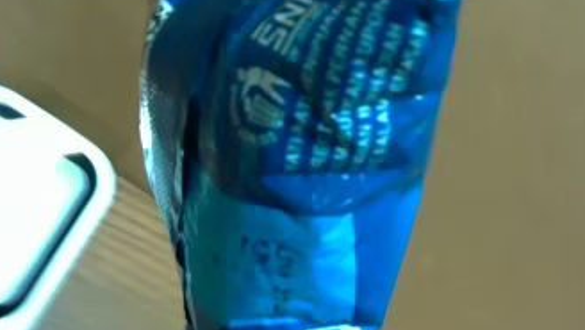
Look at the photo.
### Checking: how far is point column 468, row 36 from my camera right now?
about 26.5 cm

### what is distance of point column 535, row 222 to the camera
about 34.4 cm

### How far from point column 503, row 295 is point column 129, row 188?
about 26.6 cm

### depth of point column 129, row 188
about 39.5 cm

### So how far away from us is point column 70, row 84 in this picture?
about 35.1 cm

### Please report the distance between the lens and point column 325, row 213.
about 6.2 cm

